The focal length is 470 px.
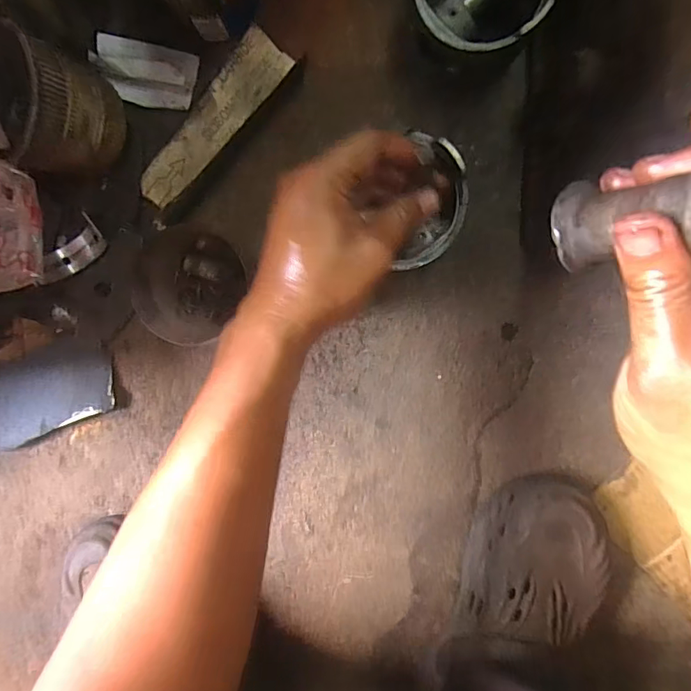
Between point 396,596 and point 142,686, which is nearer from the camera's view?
point 142,686

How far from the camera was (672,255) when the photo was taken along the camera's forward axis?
0.524 ft

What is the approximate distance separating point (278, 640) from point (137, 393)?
0.271 m

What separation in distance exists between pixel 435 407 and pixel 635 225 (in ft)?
0.945

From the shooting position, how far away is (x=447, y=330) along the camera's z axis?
1.373ft

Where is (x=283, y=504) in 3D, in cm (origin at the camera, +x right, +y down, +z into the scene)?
(-5.8, 14.8, 44.3)

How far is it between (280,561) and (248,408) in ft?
0.901

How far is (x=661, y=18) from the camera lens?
0.913ft

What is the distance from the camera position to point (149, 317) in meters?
0.324

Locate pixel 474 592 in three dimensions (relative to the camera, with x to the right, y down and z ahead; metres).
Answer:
(0.108, 0.208, 0.399)

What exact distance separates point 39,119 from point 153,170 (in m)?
0.094

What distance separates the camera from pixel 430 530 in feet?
1.458

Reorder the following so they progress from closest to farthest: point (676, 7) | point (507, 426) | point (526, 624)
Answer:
1. point (676, 7)
2. point (526, 624)
3. point (507, 426)

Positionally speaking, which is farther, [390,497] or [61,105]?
[390,497]

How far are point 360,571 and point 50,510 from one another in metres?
0.304

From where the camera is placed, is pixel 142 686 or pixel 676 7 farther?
pixel 676 7

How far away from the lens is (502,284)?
1.340 feet

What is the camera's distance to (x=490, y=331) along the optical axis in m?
0.417

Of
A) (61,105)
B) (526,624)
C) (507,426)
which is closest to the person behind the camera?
(61,105)

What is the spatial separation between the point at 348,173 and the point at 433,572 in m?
0.375

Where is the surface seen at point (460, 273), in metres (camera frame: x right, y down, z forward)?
(0.099, -0.063, 0.409)

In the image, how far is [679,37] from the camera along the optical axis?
0.271 m

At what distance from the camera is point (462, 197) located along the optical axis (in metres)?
0.328
